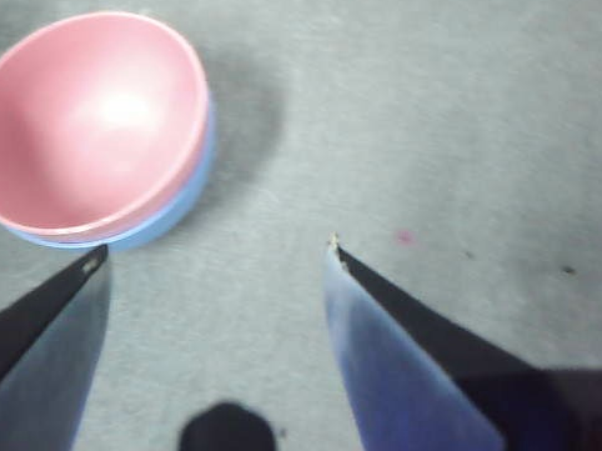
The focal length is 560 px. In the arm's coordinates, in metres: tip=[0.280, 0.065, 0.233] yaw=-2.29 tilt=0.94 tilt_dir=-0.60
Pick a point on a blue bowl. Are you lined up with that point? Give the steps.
Blue bowl: pixel (167, 216)
Where the gripper would land if lowered vertically: (272, 399)
Offset right in the image: about -0.050 m
Offset up in the image: about 0.083 m
Image right, in the arm's axes = (cos(yaw), sin(yaw)) = (cos(-2.29), sin(-2.29)) = (-0.659, -0.752)
Image up, in the arm's axes = (-sin(yaw), cos(yaw)) = (0.752, -0.659)
Move = offset right * image right + offset up * image up = -0.050 * (-0.659, -0.752) + 0.083 * (0.752, -0.659) = (0.095, -0.017) m
Target = tip + move = (0.280, 0.065) + (0.095, -0.017) = (0.375, 0.048) m
Length of the move = sqrt(0.095^2 + (-0.017)^2) = 0.097 m
Lined up (within 0.02 m)? 0.097 >= 0.02, so no
